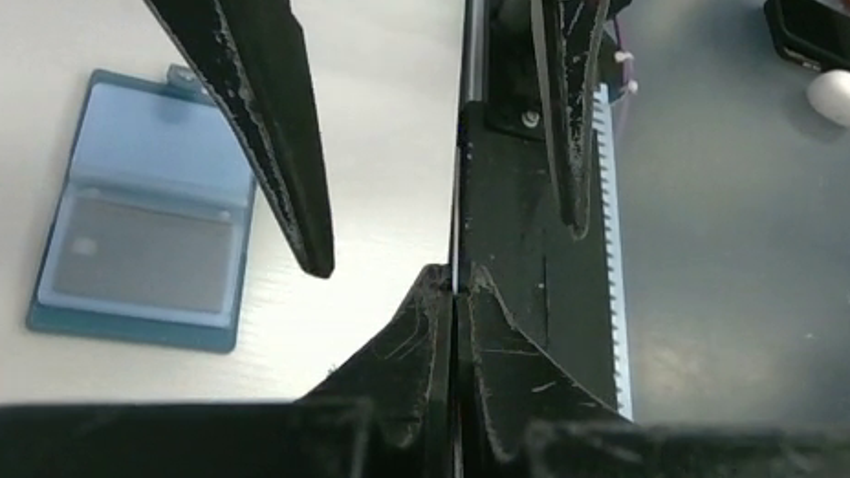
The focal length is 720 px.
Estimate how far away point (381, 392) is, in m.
0.083
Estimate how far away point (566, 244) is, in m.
0.524
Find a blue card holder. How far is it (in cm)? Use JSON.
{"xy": [143, 259], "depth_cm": 38.8}
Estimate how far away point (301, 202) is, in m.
0.149
